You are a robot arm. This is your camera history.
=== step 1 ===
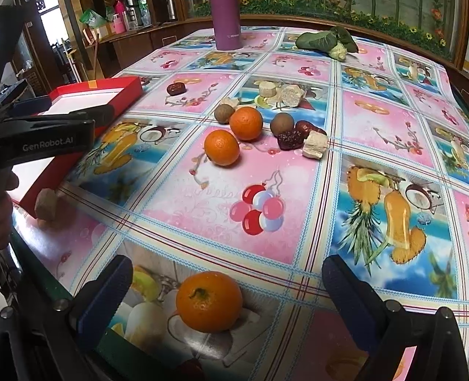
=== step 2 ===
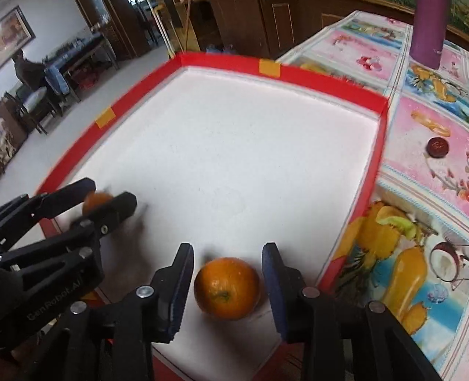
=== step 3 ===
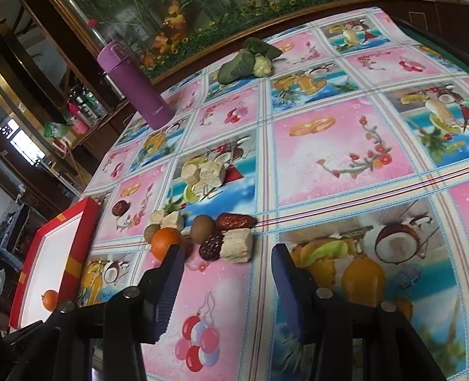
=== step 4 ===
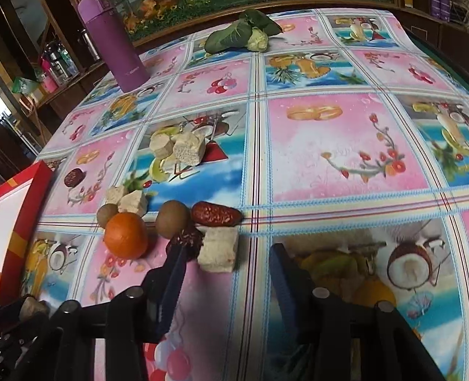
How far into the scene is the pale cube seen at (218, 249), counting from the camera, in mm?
116 millimetres
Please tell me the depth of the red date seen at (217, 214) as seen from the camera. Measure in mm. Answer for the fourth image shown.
140 millimetres
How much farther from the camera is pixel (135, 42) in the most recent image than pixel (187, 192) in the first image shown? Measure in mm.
861 millimetres
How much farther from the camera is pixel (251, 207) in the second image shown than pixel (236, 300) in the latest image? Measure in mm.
36 millimetres
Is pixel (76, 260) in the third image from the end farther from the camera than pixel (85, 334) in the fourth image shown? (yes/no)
yes
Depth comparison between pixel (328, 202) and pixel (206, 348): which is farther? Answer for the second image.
pixel (328, 202)
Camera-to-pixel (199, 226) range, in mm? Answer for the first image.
162 millimetres
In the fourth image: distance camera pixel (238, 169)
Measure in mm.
177 millimetres
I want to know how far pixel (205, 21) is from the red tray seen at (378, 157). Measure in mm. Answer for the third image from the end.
2099 millimetres
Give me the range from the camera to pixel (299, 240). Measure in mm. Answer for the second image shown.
136 millimetres
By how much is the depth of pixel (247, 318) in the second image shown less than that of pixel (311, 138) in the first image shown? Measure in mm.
68 millimetres
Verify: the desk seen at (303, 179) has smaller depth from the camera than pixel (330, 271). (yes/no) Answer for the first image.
no
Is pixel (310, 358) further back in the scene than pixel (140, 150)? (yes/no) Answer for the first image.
no
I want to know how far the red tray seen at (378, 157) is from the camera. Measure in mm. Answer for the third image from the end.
128 millimetres
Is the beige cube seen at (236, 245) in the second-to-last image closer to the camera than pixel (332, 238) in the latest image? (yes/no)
no
